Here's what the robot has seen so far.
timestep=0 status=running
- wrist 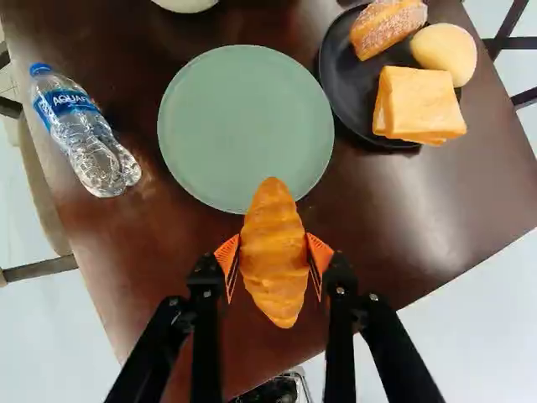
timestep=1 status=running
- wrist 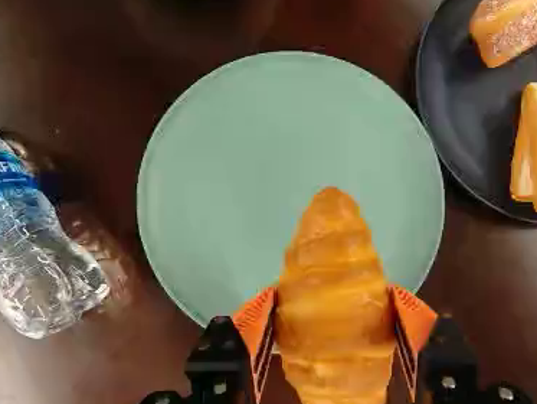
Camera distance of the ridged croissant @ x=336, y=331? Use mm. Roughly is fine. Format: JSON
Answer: {"estimate_mm": 157}
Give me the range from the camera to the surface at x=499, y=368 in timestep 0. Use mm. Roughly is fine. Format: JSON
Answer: {"estimate_mm": 1100}
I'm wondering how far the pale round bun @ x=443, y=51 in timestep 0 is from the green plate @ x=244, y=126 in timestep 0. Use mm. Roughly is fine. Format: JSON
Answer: {"estimate_mm": 325}
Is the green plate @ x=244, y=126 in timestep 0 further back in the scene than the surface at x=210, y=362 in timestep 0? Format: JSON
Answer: {"estimate": true}
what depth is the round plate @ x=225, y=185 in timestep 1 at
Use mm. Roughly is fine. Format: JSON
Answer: {"estimate_mm": 312}
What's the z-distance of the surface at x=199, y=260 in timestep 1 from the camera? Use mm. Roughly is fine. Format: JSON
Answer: {"estimate_mm": 299}
